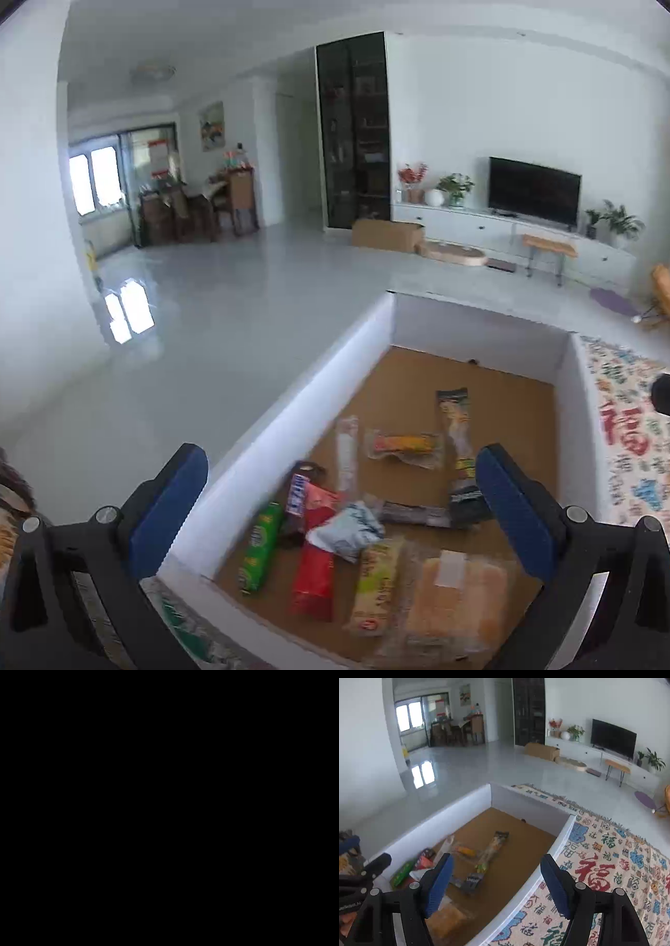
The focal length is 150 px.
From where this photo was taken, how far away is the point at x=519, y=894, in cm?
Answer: ~21.3 cm
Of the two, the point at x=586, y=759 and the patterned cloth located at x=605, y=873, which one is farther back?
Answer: the point at x=586, y=759
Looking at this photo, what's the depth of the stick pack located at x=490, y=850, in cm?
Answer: ~39.7 cm
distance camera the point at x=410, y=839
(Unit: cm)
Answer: ~32.2 cm
